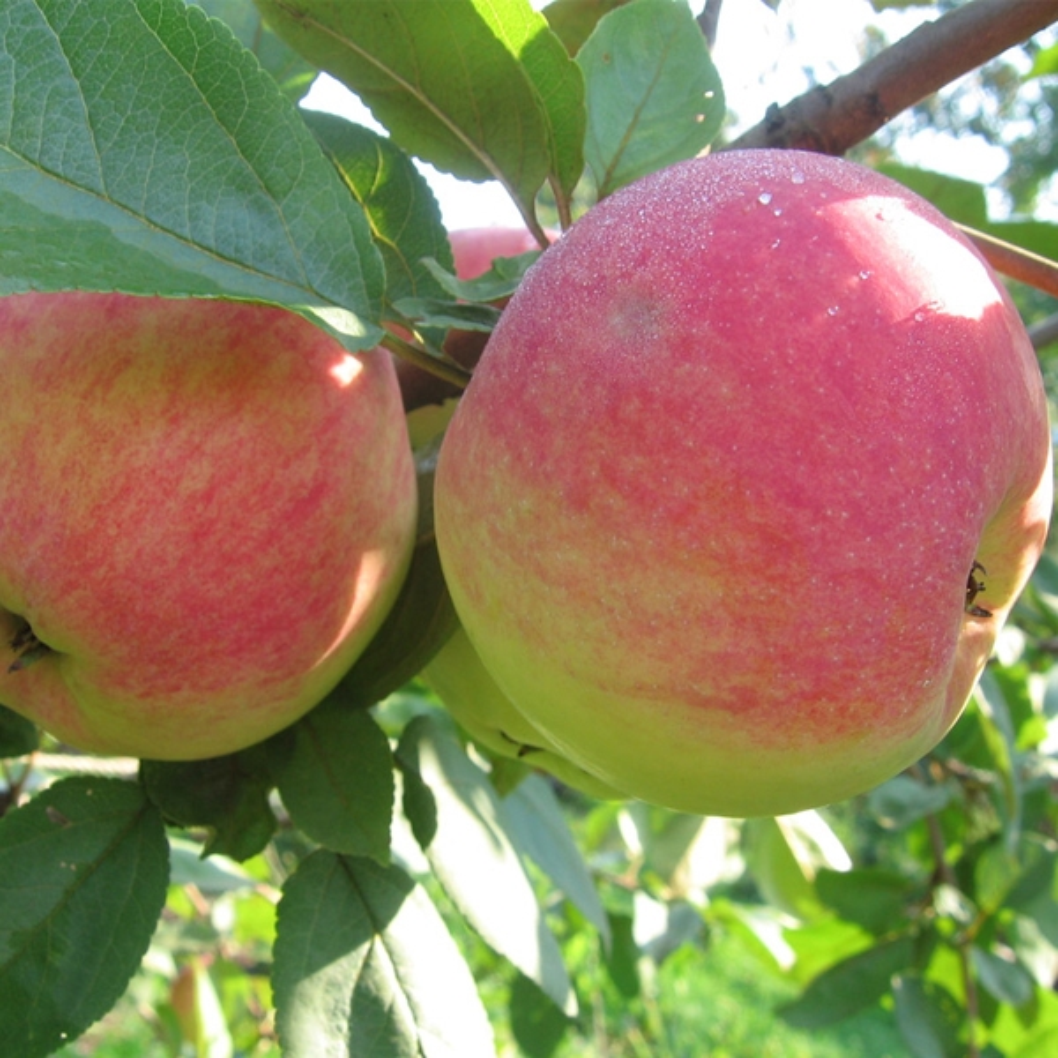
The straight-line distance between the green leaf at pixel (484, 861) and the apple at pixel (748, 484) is 10.9 cm.
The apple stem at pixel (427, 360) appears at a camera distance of 23.5 cm.
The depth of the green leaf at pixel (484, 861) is 27.5 cm.
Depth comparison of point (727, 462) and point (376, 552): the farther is point (376, 552).
